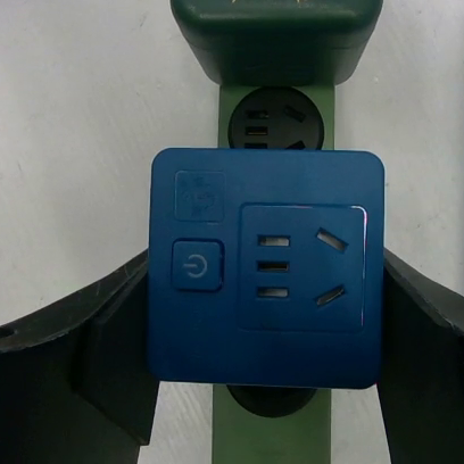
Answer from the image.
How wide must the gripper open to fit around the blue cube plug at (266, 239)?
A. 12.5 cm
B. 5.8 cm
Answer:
B. 5.8 cm
